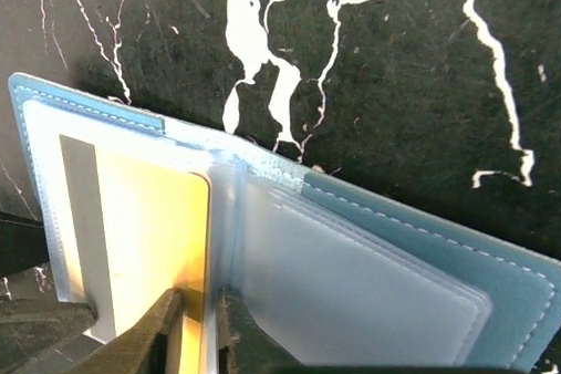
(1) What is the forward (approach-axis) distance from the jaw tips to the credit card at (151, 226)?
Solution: Looks like 0.012 meters.
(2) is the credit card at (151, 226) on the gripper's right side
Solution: no
